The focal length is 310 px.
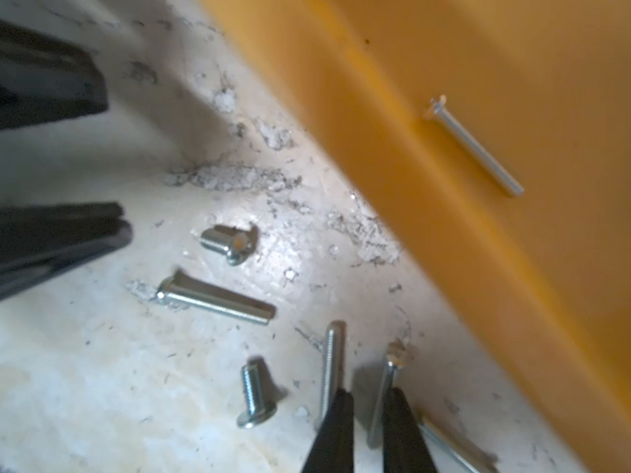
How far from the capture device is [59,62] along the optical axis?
0.068 meters

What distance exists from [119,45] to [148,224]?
0.150ft

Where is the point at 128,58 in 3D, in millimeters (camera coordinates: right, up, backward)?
(-50, 45, -91)

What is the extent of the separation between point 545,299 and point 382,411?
0.194 ft

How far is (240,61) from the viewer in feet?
0.285

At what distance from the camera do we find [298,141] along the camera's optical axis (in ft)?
0.290

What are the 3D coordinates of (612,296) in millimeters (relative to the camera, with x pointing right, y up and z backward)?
(84, -16, -80)

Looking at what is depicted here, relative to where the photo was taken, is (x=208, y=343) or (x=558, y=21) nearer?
(x=558, y=21)

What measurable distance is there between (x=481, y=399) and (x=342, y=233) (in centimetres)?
6.6

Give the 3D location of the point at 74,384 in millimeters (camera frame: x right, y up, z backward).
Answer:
(-79, -46, -115)

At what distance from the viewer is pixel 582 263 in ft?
0.262

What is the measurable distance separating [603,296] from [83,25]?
160mm

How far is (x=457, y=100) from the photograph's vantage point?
3.05 inches

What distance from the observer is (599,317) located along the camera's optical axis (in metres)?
0.082

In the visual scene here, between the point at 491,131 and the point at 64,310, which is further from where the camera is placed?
the point at 64,310

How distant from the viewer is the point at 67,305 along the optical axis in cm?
10.9

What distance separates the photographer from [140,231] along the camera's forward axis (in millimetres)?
101

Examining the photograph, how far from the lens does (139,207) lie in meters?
0.099

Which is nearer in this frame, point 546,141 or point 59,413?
point 546,141

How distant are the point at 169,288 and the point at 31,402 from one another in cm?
6.7
